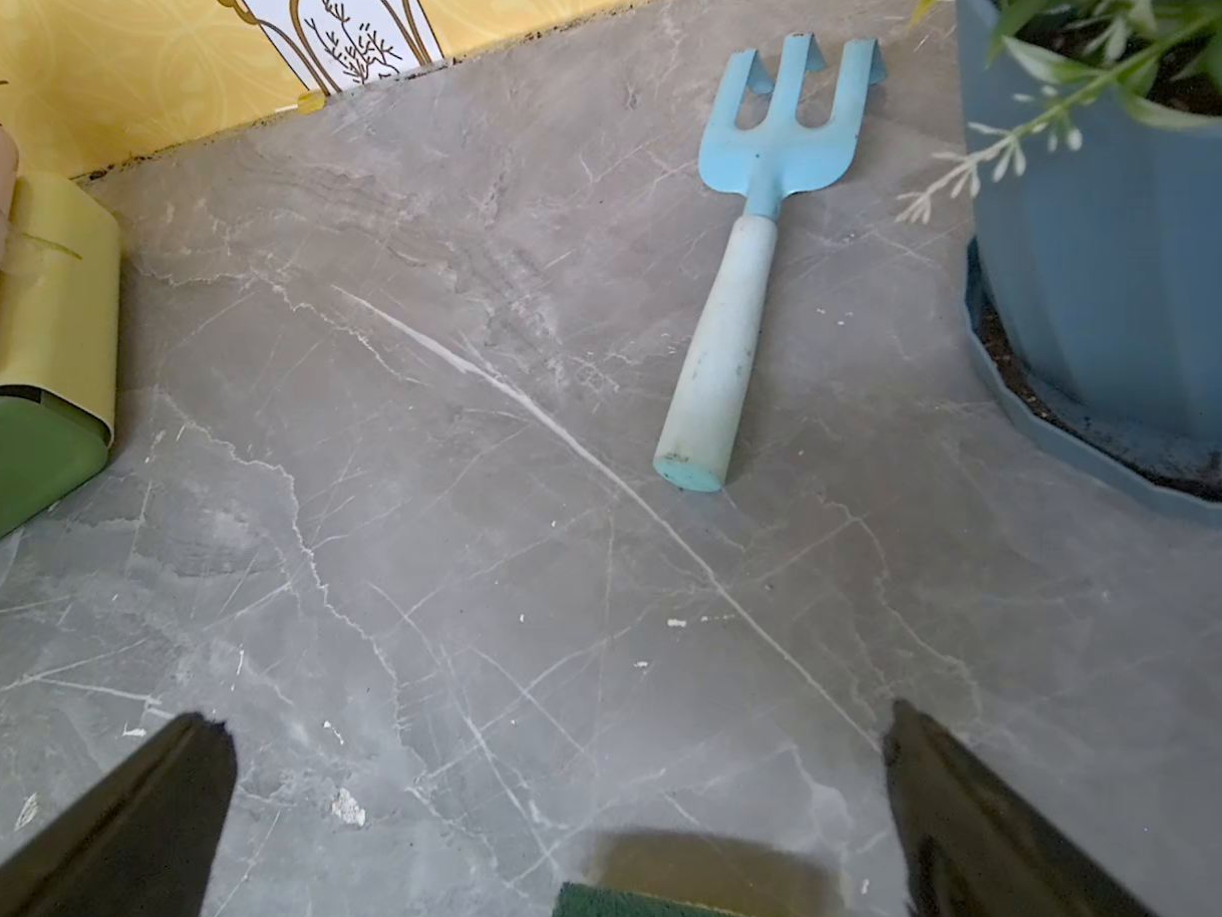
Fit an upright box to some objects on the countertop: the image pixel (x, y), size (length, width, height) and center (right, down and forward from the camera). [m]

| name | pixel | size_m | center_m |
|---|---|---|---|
| blue garden hand fork | [779, 158] | [0.180, 0.058, 0.030] | [0.051, -0.076, 0.276] |

